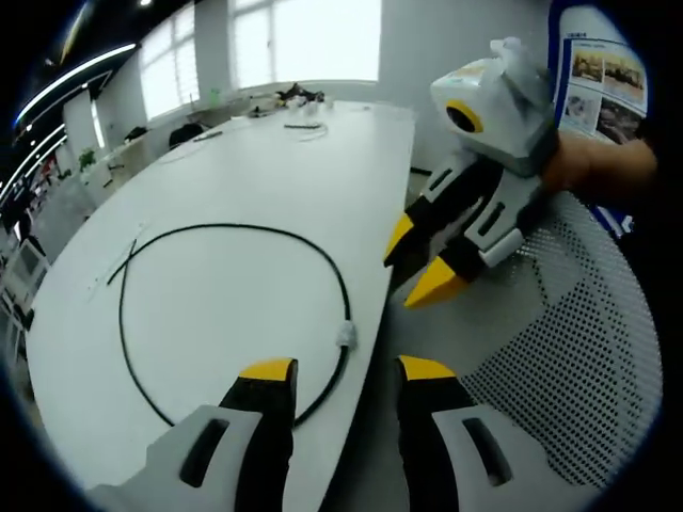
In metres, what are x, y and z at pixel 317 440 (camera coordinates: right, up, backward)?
(-0.027, -0.180, -0.168)

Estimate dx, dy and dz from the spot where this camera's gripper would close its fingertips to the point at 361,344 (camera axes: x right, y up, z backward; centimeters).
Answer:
(1.5, -4.0, -12.9)

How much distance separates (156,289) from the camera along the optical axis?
27.6cm

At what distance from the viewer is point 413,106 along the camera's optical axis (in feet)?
5.43

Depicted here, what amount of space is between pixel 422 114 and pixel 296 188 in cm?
185.7

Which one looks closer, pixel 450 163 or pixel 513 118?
pixel 513 118

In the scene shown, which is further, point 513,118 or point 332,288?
point 332,288

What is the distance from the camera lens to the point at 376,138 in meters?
0.74

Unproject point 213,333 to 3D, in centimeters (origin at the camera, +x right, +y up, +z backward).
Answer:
(-16.7, -9.6, -24.1)

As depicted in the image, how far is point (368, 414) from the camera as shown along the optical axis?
19.0 centimetres

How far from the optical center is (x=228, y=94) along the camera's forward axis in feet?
5.97

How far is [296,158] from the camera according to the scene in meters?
0.59

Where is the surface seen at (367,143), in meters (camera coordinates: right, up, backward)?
(0.076, 0.386, -0.693)

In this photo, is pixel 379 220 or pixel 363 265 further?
pixel 379 220

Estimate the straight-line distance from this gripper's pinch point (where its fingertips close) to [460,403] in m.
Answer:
0.07

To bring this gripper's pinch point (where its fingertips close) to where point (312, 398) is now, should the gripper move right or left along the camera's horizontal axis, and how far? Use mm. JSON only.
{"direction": "left", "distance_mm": 38}

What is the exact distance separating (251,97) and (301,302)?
57.60 inches

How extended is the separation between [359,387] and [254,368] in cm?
16.1

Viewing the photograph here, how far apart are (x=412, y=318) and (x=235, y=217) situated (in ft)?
1.20

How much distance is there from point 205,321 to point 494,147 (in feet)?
1.14

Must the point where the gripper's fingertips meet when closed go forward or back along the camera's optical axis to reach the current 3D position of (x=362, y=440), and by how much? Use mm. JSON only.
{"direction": "forward", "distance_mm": 54}

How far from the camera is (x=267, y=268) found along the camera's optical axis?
0.32 metres

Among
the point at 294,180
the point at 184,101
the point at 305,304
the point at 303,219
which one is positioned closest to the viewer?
the point at 305,304

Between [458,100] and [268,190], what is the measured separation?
448 mm

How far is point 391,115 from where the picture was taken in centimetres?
108.8

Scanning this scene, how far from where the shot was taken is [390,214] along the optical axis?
0.41m

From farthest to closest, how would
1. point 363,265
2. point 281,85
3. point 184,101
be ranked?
1. point 184,101
2. point 281,85
3. point 363,265
